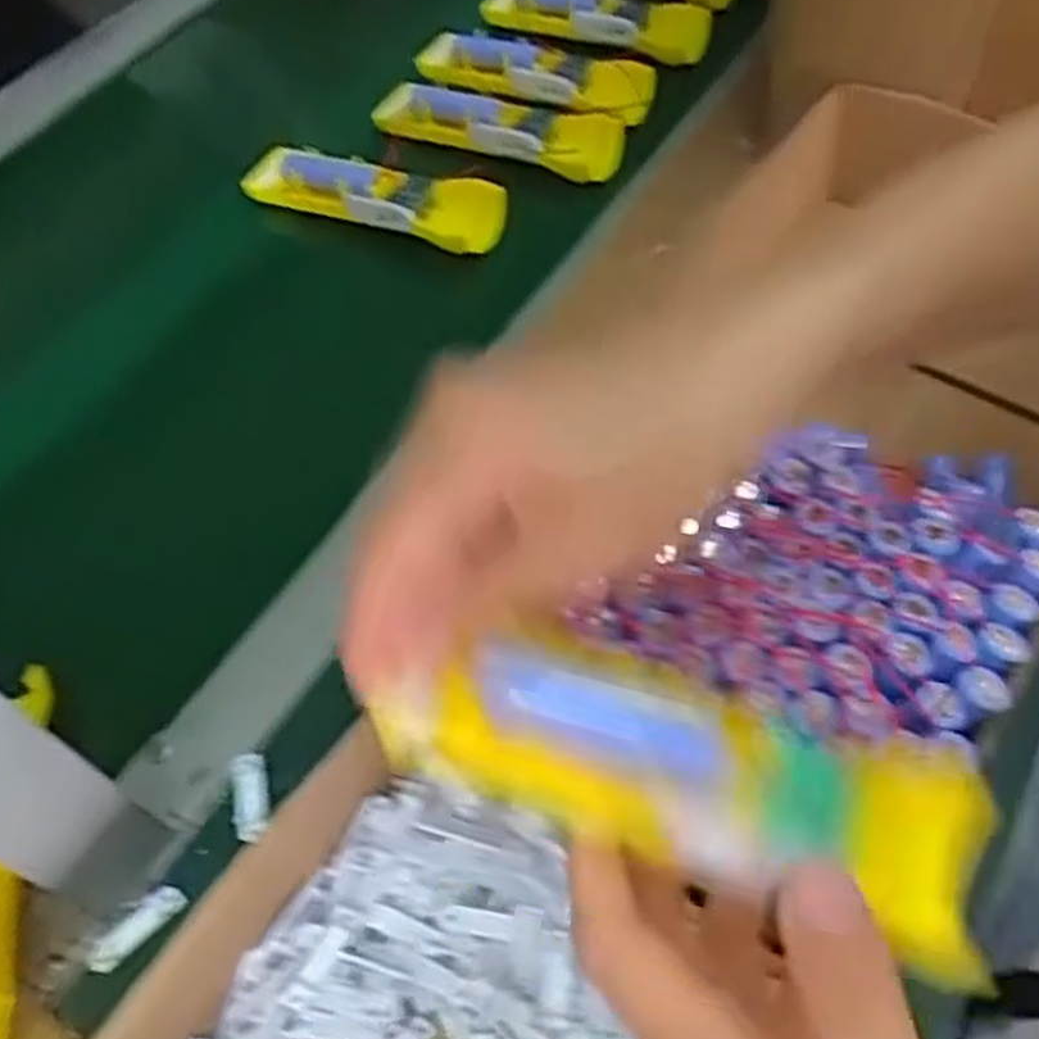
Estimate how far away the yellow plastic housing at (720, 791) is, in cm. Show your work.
Endpoints: (373, 707), (985, 964)
Real size ≈ 17.7 cm
Size in the image = √((985 − 373)² + (964 − 707)²) = 664 px
Focal length ≈ 1020 px
Distance from the camera = focal length × real size / size in the image = 1020 × 17.7 / 664 = 27.2 cm
